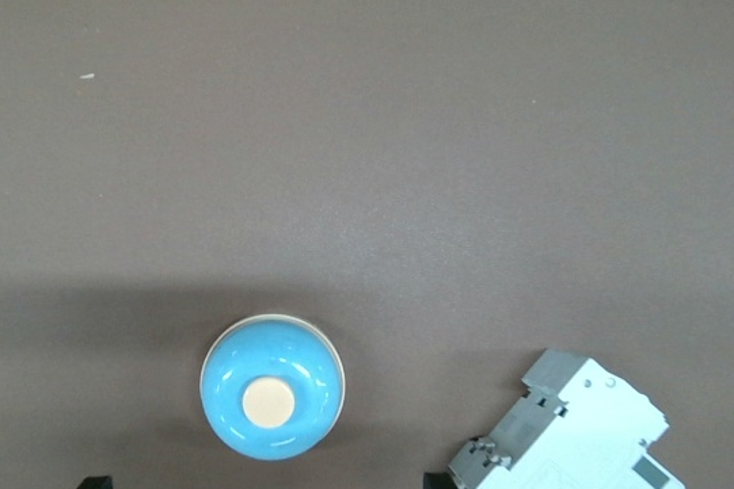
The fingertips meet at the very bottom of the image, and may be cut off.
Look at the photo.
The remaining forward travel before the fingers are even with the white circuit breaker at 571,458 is 4 cm.
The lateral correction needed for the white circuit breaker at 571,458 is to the right.
